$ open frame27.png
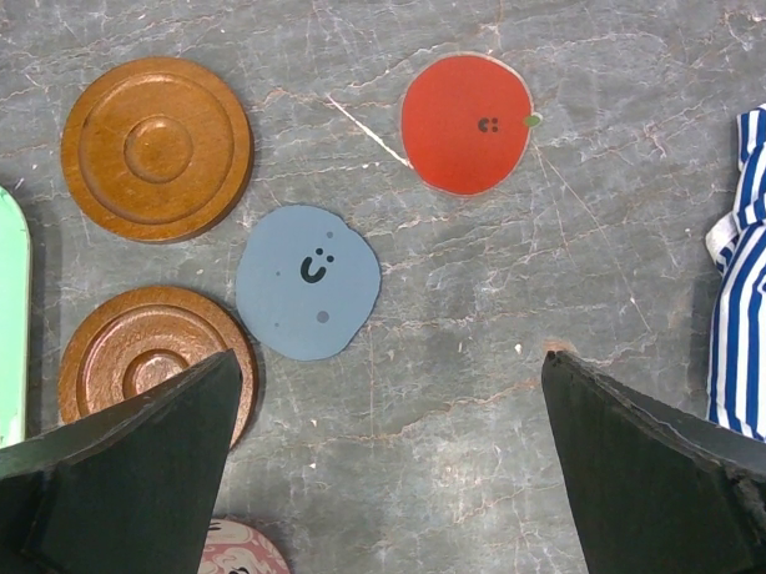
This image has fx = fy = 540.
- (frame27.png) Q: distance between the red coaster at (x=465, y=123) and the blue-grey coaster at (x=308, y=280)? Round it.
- ~13 centimetres.
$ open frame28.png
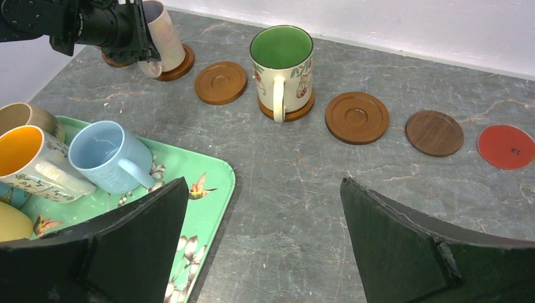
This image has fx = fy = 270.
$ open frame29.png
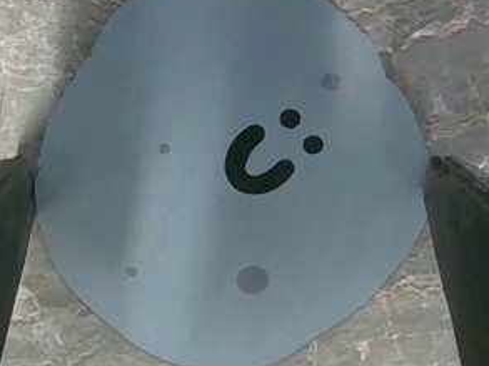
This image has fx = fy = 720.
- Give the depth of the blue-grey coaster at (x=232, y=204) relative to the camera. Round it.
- ~16 centimetres.
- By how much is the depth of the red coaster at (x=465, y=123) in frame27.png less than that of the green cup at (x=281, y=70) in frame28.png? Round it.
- 9 centimetres.
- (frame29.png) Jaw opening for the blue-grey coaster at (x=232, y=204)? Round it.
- ~8 centimetres.
